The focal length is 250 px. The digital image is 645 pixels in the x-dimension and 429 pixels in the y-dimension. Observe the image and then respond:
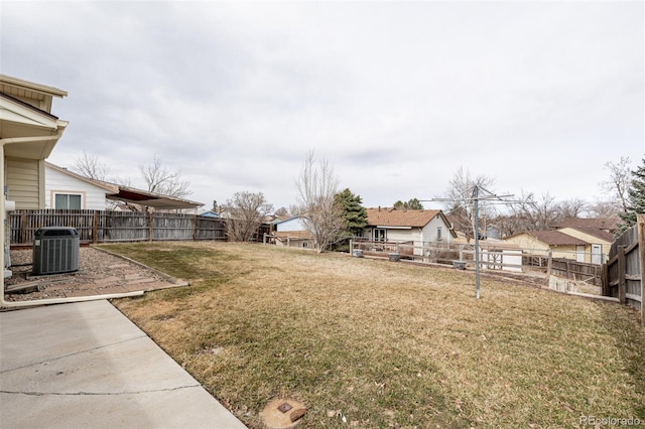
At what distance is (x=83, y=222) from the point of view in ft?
39.9

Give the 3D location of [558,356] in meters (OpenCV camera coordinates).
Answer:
(2.66, 1.60, 2.86)

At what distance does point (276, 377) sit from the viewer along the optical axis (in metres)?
2.36

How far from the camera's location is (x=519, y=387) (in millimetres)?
2283

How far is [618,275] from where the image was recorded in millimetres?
5156

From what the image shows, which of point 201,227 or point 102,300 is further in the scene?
point 201,227

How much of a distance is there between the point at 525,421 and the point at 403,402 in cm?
86

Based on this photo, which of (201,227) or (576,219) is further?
(576,219)

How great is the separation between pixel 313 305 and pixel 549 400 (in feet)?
10.2

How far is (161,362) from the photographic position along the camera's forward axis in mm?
2562

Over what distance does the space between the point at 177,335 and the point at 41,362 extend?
116cm

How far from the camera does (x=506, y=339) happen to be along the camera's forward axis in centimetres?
328

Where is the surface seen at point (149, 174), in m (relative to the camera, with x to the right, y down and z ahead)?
(-19.71, -4.54, 28.97)

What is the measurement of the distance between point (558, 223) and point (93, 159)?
5756 centimetres

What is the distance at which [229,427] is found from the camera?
1.76 meters

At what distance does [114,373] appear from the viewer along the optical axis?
2.36 metres

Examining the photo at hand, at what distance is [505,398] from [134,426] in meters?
2.85

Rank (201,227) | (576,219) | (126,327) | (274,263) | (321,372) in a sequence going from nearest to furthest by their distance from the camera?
(321,372)
(126,327)
(274,263)
(201,227)
(576,219)

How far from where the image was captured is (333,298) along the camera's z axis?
4965mm

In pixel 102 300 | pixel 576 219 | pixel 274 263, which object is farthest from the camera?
pixel 576 219

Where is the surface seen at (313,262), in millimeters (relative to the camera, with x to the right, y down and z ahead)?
(-342, 1910, 10133)

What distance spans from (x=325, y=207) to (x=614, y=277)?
1103 cm

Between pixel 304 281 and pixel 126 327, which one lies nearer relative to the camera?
pixel 126 327
